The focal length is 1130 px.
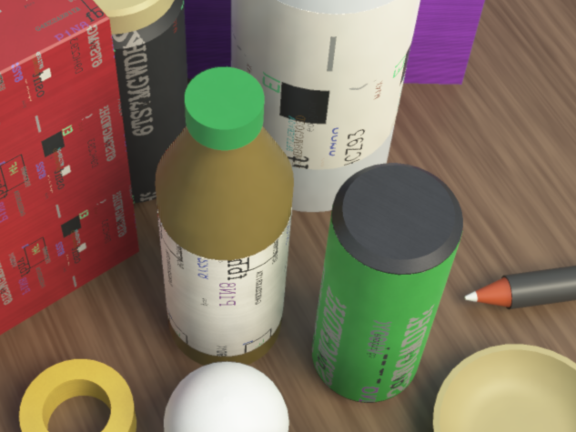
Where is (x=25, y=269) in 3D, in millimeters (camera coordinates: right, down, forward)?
(-125, 25, 532)

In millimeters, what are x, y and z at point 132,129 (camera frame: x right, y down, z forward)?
(-76, -42, 547)

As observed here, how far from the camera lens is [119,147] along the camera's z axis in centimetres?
51.0

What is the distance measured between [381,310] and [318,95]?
114 mm

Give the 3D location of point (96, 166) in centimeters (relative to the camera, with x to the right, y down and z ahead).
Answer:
(-8.7, -2.2, 50.9)

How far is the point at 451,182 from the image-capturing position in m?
0.625

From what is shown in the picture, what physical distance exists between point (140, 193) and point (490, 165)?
195 mm

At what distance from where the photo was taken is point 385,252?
44.2cm

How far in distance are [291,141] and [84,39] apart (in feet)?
0.485

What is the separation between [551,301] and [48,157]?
0.264 meters

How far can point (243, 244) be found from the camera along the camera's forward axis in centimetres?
46.0

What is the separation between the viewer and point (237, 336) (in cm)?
52.9

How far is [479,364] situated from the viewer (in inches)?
21.59

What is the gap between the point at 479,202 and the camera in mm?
619

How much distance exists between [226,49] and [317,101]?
12.3 cm

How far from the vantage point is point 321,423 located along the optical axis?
0.545 metres

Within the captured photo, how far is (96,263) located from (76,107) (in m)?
0.124

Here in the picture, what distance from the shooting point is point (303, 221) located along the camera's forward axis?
607 mm
